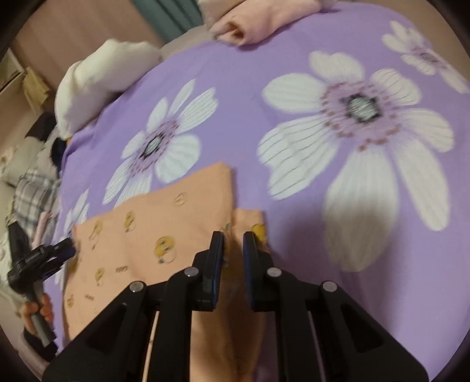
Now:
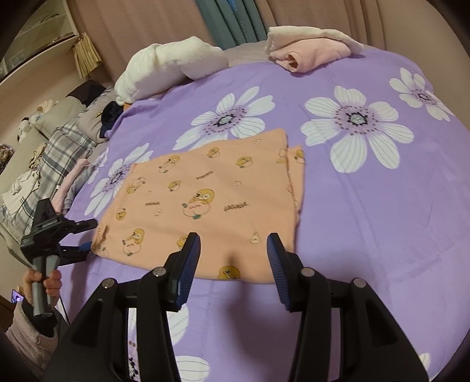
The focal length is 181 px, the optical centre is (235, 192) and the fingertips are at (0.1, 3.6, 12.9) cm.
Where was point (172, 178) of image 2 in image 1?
[97, 262]
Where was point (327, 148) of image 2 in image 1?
[316, 202]
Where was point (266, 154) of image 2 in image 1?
[192, 234]
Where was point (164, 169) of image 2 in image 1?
[92, 244]
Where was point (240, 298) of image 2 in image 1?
out of view
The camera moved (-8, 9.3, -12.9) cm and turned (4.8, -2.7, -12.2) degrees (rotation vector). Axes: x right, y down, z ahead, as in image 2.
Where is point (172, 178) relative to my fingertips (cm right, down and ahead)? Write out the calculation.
In image 1: (97, 262)
Lens distortion: too large to triangulate
Estimated depth ~ 30.7 cm
Right of the camera ~ -11.1 cm
Down from the camera ~ -2.5 cm
From the fingertips = (right, down, depth) - fingertips = (-11.1, -2.5, 30.7) - (0.1, 3.6, 12.9) = (-11.2, -6.1, 17.8) cm
Between the fingers? no
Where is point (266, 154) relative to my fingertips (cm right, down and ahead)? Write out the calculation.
In image 1: (192, 234)
Lens distortion: small
With the camera's turn undone = (192, 234) rotated by (-4.8, 2.7, 12.2) degrees = (190, 240)
Parallax in y = 240 - 154 = 86 px
Pixels from centre = 240 - 192 = 48 px
Depth = (focal length * move down - pixels from centre * move ahead) / parallax = (181 * 9.3 - 48 * (-12.9)) / 86 = (1683.3 - (-619.2)) / 86 = 2302.5 / 86 = 26.8 cm
Right of the camera ~ 4.8 cm
Down from the camera ~ -5.8 cm
From the fingertips = (right, down, depth) - fingertips = (4.8, -5.8, 26.8) - (0.1, 3.6, 12.9) = (4.7, -9.4, 13.9) cm
Between the fingers? no
